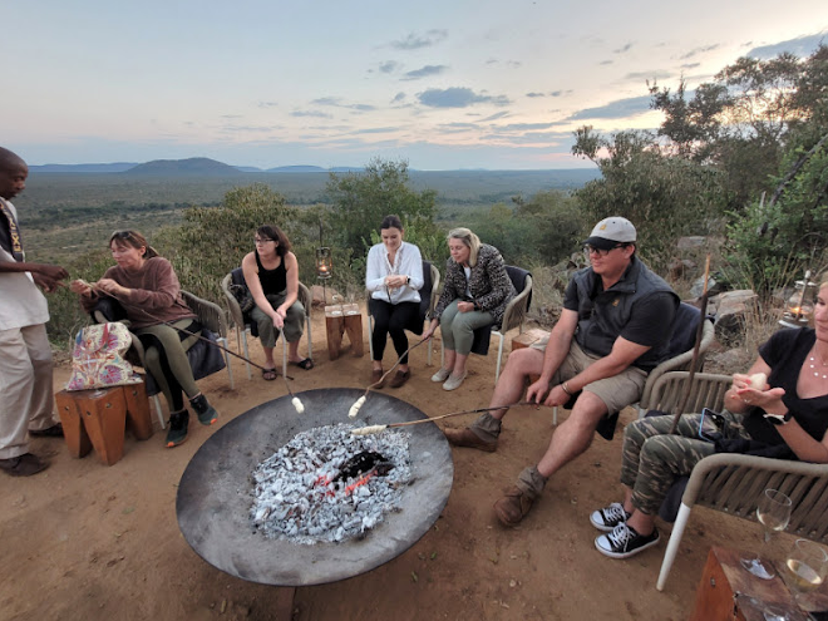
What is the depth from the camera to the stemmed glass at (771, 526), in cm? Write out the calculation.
Edge pixels: (778, 490), (755, 576)
Physical size across the view ~ 30.8 cm
Apparent size = sqrt((778 - 755)**2 + (576 - 490)**2) = 89 px
Focal length ~ 400 px
Distance = focal length * physical size / apparent size = 400 * 30.8 / 89 = 138.4 cm
